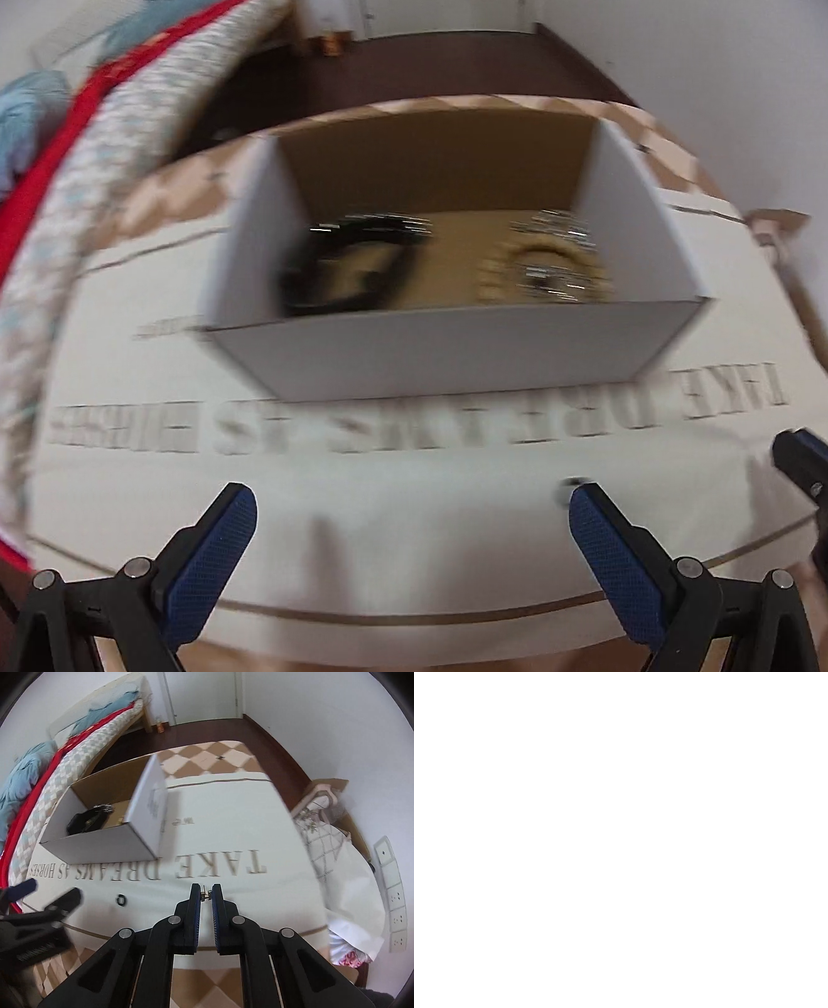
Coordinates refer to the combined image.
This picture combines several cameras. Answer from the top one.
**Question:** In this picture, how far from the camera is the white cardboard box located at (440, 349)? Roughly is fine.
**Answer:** 13 cm

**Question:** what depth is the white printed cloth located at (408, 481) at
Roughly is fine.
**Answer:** 15 cm

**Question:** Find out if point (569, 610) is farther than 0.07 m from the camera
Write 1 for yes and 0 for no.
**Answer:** 1

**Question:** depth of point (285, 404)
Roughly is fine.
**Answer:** 17 cm

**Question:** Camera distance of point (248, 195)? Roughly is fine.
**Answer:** 15 cm

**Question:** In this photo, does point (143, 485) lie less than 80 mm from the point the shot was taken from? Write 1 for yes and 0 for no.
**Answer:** 0

